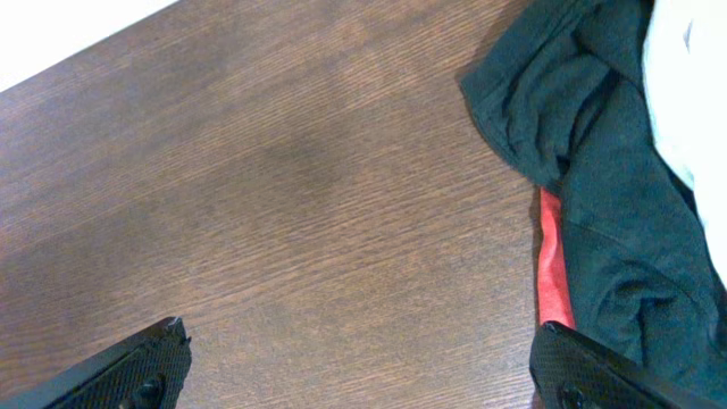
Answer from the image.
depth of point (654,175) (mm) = 194
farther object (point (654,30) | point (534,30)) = point (534,30)
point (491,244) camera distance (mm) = 227
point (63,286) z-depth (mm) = 295
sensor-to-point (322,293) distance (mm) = 246
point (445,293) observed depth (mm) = 229
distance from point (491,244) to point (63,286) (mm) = 331
